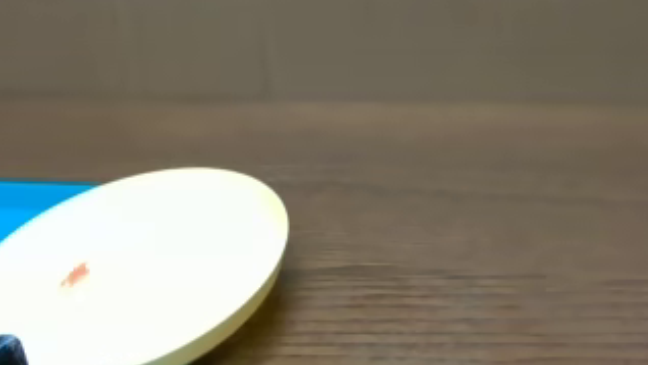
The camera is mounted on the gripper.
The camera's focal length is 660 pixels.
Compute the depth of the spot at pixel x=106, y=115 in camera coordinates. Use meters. Roughly 0.637 m.
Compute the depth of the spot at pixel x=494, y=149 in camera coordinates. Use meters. Roughly 0.527 m.
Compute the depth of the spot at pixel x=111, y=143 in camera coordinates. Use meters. Roughly 0.583 m.
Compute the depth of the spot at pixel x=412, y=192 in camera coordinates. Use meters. Roughly 0.480 m.
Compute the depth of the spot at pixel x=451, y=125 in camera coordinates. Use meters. Roughly 0.569 m.
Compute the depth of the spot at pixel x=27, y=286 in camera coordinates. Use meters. Roughly 0.395 m.
